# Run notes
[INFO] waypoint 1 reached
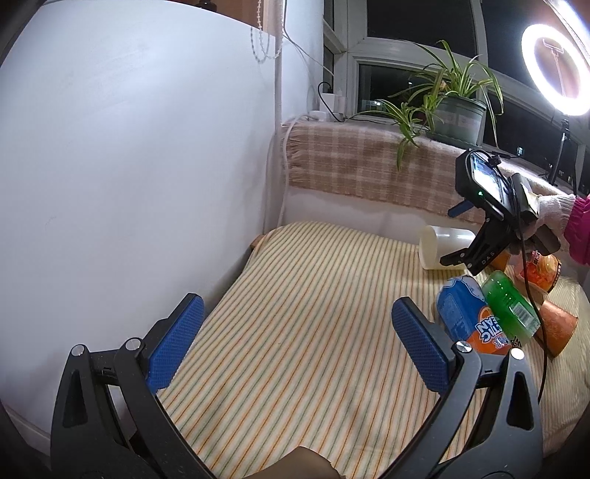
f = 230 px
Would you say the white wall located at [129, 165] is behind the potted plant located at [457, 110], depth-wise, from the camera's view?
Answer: no
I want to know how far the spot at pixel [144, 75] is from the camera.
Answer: about 0.144 meters
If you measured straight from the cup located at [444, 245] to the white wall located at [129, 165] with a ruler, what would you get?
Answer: about 0.417 meters
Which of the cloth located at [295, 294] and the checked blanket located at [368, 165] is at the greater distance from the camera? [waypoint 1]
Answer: the checked blanket
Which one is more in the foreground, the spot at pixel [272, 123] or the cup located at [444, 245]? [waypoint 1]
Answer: the cup located at [444, 245]
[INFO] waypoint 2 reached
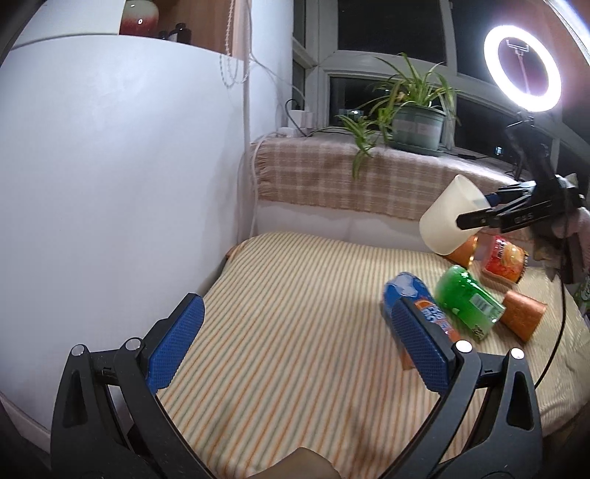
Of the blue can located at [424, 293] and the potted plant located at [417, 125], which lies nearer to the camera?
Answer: the blue can
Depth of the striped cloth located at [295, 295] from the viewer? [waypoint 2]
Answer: about 0.335 meters
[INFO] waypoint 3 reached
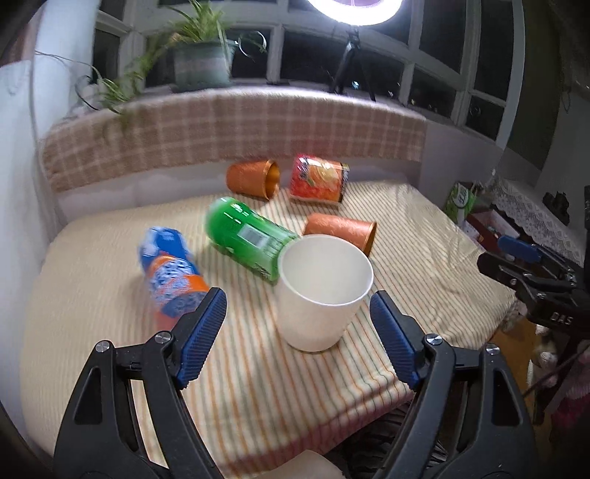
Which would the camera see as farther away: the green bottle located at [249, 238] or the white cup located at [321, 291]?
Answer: the green bottle
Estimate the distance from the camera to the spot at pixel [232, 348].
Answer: about 0.196 meters
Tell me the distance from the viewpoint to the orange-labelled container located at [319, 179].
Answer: about 0.369 meters
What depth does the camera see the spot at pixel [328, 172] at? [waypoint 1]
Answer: about 0.426 meters
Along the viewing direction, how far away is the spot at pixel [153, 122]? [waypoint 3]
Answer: about 0.302 meters
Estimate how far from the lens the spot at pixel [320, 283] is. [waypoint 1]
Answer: about 0.315 meters
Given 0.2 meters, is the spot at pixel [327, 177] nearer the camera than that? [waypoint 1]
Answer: no
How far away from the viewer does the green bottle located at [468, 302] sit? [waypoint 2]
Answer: about 0.238 meters
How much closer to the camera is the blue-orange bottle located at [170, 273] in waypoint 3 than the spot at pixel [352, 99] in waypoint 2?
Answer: 0.809 meters
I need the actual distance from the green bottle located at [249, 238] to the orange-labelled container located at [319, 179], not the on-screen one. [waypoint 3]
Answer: about 0.178 meters
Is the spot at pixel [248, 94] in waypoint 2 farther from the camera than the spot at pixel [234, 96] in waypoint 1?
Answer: yes
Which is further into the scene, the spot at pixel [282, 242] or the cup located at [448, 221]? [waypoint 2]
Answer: the spot at pixel [282, 242]
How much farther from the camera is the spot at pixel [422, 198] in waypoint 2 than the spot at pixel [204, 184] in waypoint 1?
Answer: 0.122 meters
